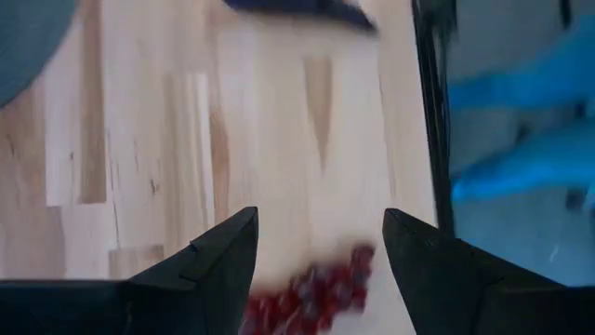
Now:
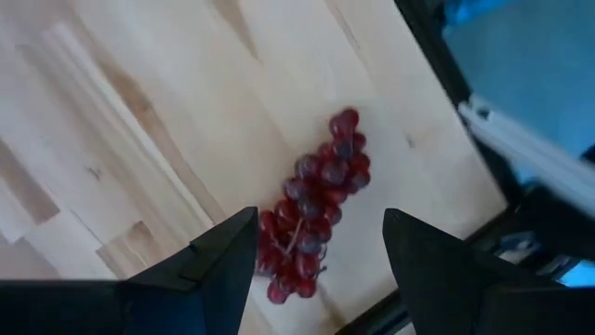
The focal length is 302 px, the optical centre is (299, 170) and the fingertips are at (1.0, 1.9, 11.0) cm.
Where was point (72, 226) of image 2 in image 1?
[105, 219]
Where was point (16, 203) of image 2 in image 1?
[77, 176]
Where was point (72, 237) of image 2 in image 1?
[99, 229]
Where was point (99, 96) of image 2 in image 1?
[195, 132]
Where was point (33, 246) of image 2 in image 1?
[62, 219]
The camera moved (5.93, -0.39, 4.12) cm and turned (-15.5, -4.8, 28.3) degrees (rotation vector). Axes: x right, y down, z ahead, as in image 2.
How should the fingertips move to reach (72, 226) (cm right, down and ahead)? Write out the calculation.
Same point in image 1: (105, 219)
Lens distortion: small
With the camera's turn undone = (105, 219) rotated by (15.5, 4.8, -28.3) degrees = (168, 213)
Disparity in x = 168 − 72 = 96 px
Pixels from centre = 168 − 299 = -131 px
Depth = (focal length × move right − pixels from centre × move ahead) / disparity = (302 × 5.93 − (-131) × 4.12) / 96 = (1790.86 − (-539.72)) / 96 = 2330.58 / 96 = 24.3 cm
Right of the camera ≈ -18.5 cm
Down from the camera ≈ 4.6 cm
From the fingertips = (right, down, depth) − fingertips = (-18.5, 4.6, 24.3) − (1.0, 1.9, 11.0) = (-19.5, 2.7, 13.3) cm
Between the fingers? no
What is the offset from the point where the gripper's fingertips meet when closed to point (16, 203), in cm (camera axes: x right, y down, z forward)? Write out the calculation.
Same point in image 1: (77, 176)
Lens distortion: small
With the camera's turn undone = (77, 176) rotated by (15.5, 4.8, -28.3) degrees = (124, 191)
Disparity in x = 124 − 16 = 108 px
Pixels from centre = 124 − 299 = -175 px
Depth = (focal length × move right − pixels from centre × move ahead) / disparity = (302 × 5.93 − (-175) × 4.12) / 108 = (1790.86 − (-721)) / 108 = 2511.86 / 108 = 23.3 cm
Right of the camera ≈ -22.2 cm
Down from the camera ≈ 2.6 cm
From the fingertips = (right, down, depth) − fingertips = (-22.2, 2.6, 23.3) − (1.0, 1.9, 11.0) = (-23.2, 0.7, 12.3) cm
Between the fingers? no
